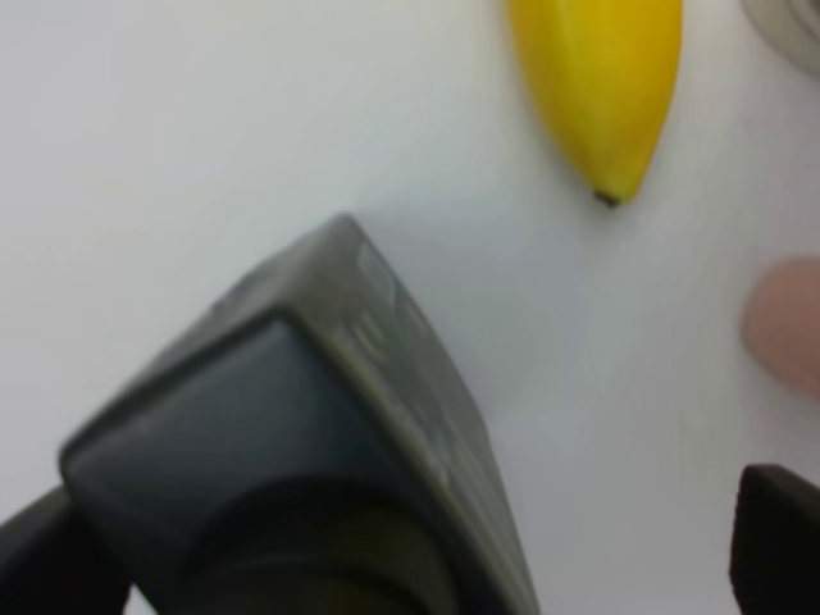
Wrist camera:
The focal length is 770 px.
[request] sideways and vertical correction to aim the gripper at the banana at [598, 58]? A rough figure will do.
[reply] Shift it 3 cm right and 6 cm up.
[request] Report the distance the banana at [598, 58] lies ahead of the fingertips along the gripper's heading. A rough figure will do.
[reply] Something like 6 cm.
